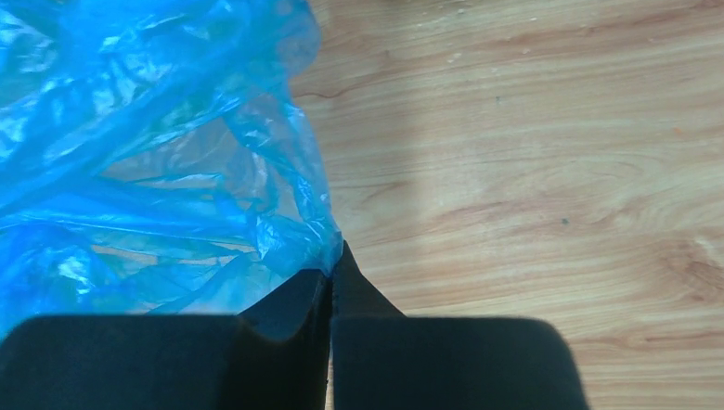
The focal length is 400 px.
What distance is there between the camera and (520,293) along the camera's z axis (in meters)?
0.251

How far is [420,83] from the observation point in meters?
0.236

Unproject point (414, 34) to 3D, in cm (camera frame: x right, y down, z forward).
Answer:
(3.0, -9.9, 23.1)

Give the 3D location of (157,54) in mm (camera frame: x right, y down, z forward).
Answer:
(-120, -88, 227)

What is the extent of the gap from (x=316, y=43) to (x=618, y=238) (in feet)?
0.699

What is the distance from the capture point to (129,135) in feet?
0.732

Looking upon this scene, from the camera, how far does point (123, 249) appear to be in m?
0.207

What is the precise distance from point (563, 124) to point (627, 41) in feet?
0.173

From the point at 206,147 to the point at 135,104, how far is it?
1.87 inches

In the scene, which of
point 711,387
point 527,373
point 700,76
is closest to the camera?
point 527,373

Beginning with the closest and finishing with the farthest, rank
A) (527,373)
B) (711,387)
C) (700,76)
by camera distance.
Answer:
(527,373), (700,76), (711,387)

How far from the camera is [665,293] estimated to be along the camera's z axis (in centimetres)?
23.7

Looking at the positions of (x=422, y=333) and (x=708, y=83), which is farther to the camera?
(x=708, y=83)

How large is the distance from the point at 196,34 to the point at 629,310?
0.304 m

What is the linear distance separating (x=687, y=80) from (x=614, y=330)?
5.81 inches

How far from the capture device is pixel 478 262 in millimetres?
251

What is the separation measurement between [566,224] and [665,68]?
0.097m

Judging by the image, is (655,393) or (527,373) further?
(655,393)

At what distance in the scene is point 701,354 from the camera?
0.790 feet

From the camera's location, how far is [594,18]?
0.215 metres

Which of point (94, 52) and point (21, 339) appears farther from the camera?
point (94, 52)

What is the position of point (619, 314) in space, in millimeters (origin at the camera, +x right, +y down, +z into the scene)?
(155, 66, 244)

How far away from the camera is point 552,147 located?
23.1cm
